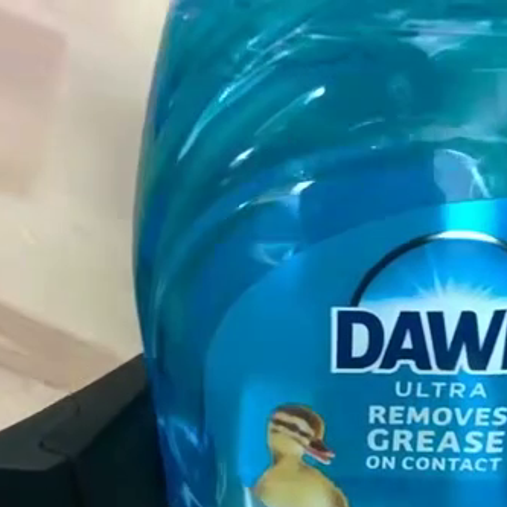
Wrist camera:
<question>What's the distance between the gripper's fingertips and the soap bottle @ (375, 290)?</question>
<answer>Distance is 0.049 m.</answer>
